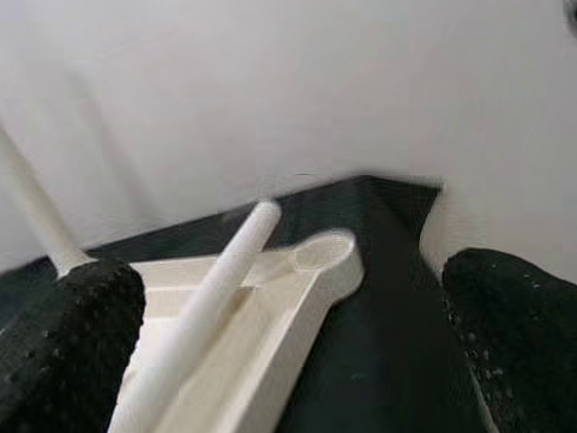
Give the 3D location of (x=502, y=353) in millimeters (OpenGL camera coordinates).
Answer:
(35, -22, -81)

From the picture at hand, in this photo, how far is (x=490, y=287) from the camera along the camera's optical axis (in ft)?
0.283

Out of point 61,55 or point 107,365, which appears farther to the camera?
point 61,55

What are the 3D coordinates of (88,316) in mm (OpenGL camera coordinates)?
(-31, -15, -73)

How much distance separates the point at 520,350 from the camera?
3.05 inches

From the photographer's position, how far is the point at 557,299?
0.253 feet

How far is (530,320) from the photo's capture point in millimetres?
77

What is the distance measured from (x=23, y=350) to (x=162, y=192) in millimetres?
709

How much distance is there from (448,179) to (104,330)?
66.3cm

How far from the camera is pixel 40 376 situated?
0.203ft

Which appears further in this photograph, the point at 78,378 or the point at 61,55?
the point at 61,55

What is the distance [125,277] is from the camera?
0.087 m

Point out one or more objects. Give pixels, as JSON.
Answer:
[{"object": "loose leg", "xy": [202, 317]}]

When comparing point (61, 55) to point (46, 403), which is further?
point (61, 55)

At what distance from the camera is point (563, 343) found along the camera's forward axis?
0.233 ft

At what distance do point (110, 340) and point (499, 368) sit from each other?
0.064m

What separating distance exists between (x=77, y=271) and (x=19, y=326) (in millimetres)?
18

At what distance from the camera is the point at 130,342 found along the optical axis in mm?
84
